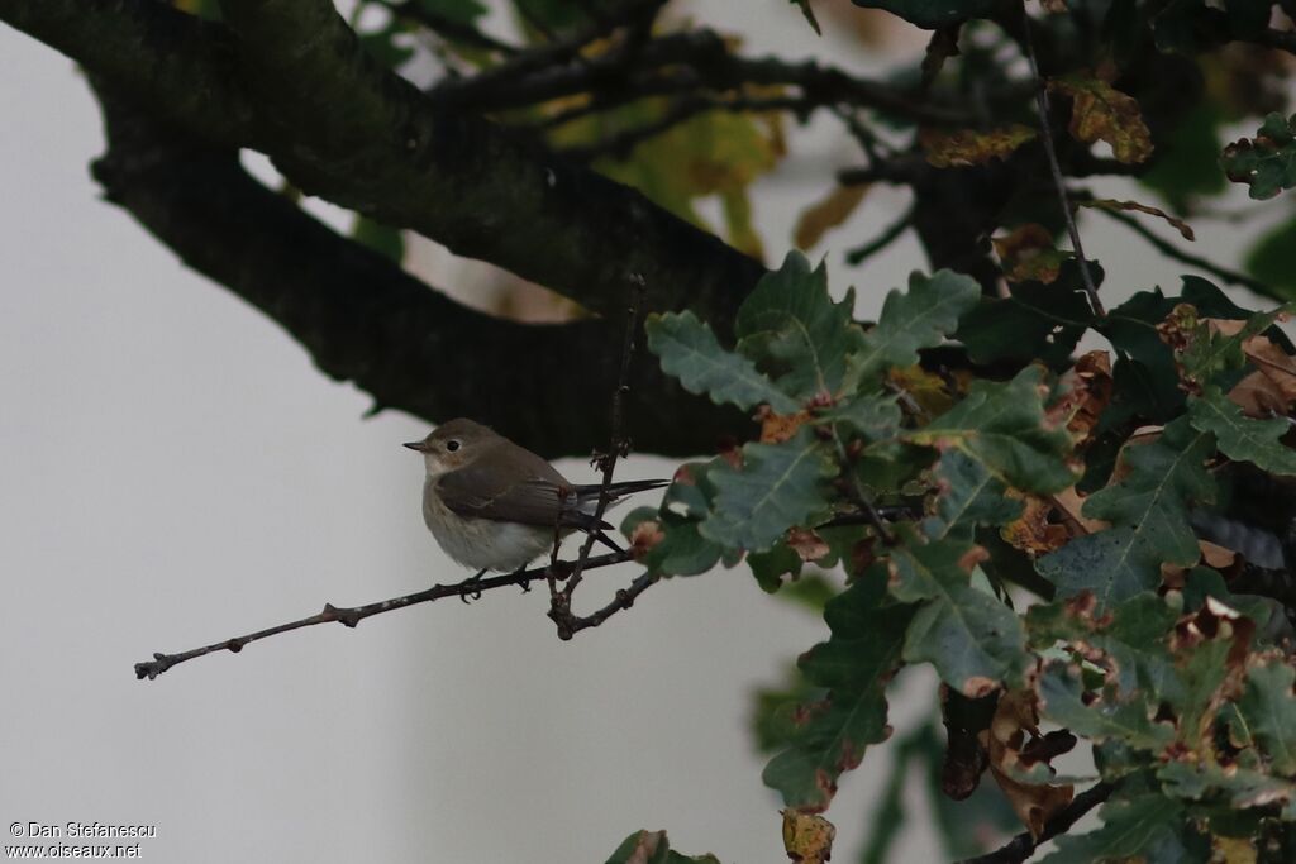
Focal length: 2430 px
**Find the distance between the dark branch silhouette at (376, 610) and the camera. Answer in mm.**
about 1101 millimetres

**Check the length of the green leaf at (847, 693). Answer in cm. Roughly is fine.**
about 10 centimetres

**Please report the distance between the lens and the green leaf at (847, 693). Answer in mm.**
about 1007 millimetres

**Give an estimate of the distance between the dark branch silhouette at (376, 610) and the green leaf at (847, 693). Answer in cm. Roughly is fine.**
about 23 centimetres

